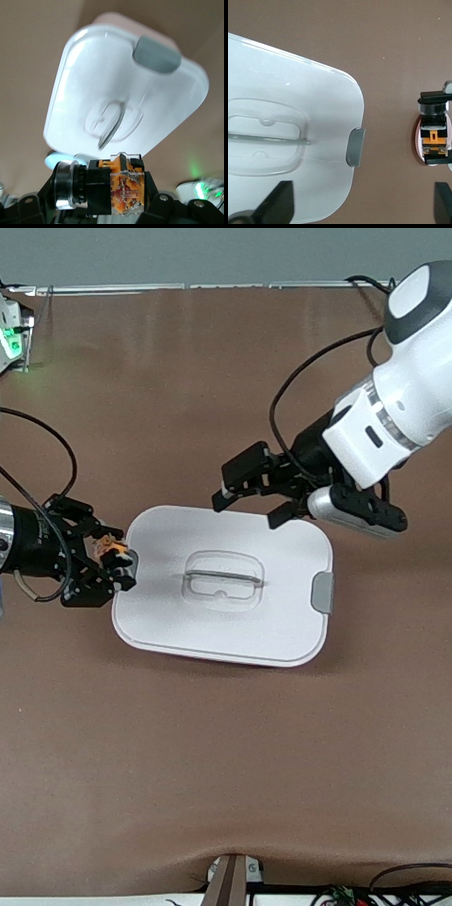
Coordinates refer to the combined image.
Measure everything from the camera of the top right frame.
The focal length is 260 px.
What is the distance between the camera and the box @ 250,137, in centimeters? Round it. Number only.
34
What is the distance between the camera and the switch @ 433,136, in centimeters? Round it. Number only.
25
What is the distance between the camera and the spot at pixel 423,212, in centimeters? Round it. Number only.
80
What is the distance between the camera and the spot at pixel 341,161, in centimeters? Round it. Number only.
42
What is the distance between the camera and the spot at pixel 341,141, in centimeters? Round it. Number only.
42
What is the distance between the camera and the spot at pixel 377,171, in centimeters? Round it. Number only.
67
